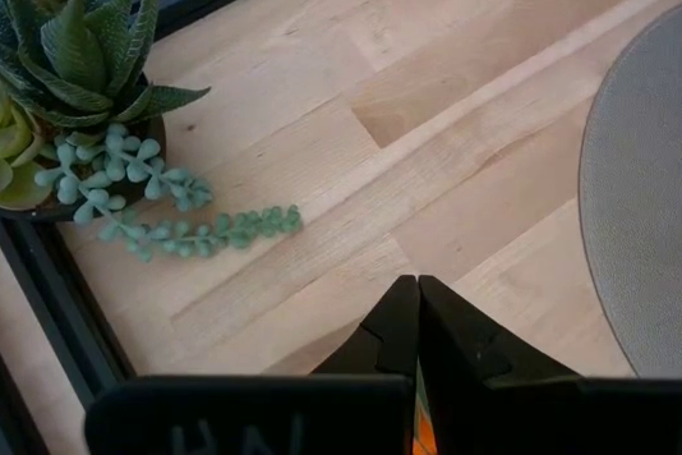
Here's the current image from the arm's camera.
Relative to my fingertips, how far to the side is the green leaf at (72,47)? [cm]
left 13.0 centimetres
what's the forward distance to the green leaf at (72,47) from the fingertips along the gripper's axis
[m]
0.079 metres
